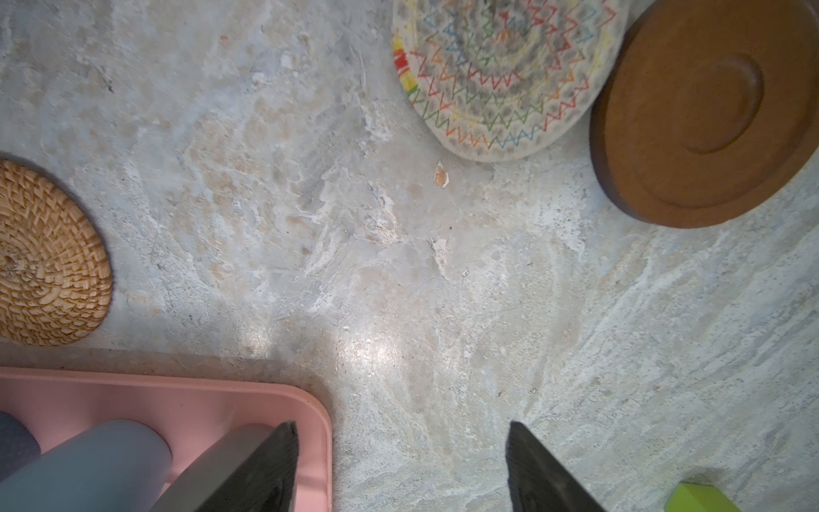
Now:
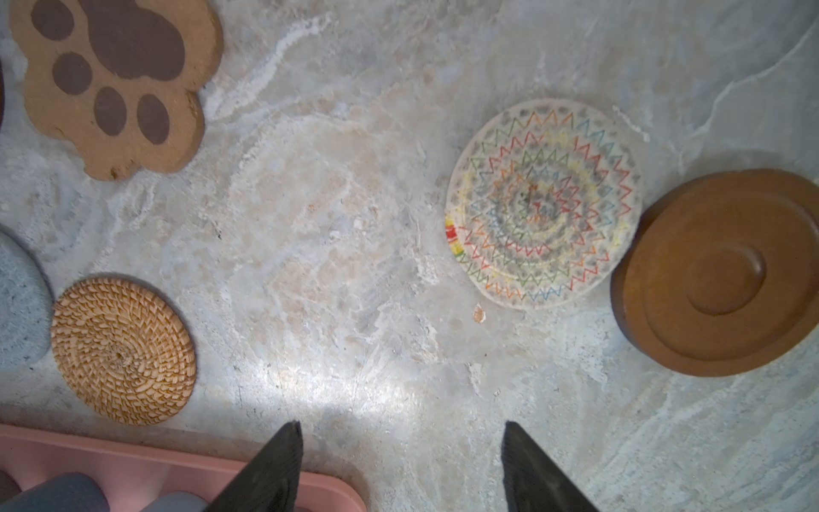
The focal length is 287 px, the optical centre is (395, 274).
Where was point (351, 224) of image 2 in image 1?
[278, 61]
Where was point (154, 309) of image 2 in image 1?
[40, 192]
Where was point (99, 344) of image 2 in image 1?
out of view
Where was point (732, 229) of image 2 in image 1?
[731, 37]
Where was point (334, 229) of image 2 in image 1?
[257, 71]
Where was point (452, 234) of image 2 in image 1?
[402, 63]
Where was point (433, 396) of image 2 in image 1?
[394, 281]
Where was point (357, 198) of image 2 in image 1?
[281, 23]
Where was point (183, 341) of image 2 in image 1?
[86, 233]
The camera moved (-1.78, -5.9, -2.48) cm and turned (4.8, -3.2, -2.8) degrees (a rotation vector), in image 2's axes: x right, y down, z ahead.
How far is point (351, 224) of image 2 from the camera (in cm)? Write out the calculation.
Match in image 1: (278, 61)
Lens distortion: small, but non-square pixels can throw off triangulation
Depth ≈ 17.6 cm
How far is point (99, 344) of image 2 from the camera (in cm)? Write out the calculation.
Match in image 1: out of view, so can't triangulate
Depth ≈ 20.4 cm
